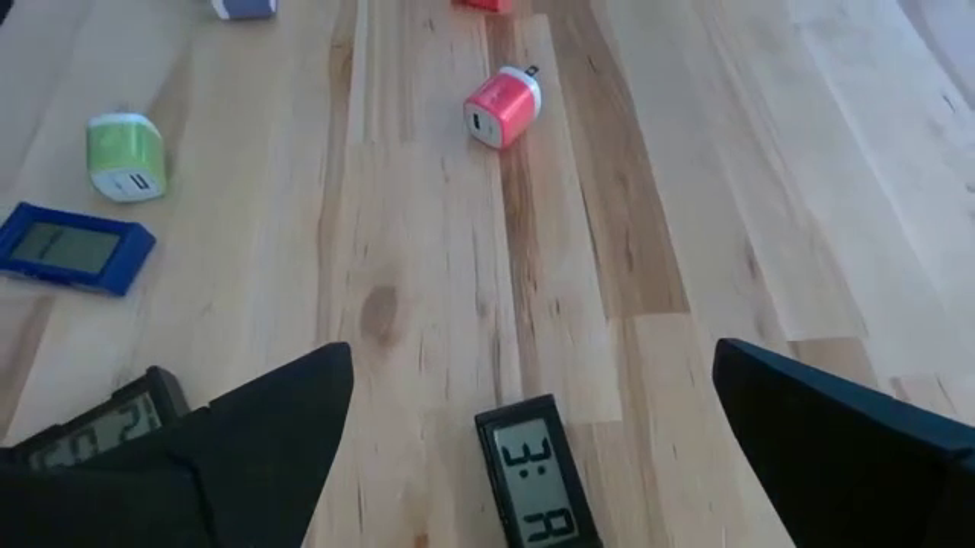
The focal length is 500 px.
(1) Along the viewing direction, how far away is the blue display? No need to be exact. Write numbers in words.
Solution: two hundred thirty-five millimetres
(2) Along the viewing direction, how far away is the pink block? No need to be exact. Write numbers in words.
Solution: two hundred sixty-eight millimetres
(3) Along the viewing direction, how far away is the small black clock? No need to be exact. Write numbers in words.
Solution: one hundred ninety-five millimetres
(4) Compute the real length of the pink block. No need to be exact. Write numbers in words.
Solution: fifty millimetres
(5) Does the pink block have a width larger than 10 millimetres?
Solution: yes
